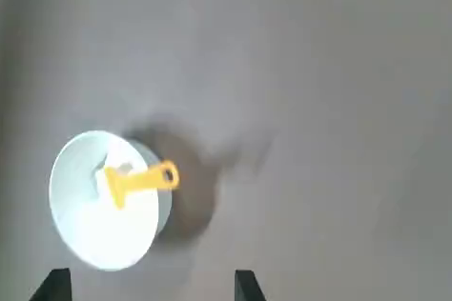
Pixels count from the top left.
Am I, at my fingertips, closer than 400 mm to the oil brush at (140, 178)? Reply YES or NO. -> YES
Compute the depth of the bowl at (106, 202) in camera coordinates. [mm] Just the number. -> 354
Tell me the sideways offset of the bowl at (106, 202) relative to the end effector. [mm] -> 58 left
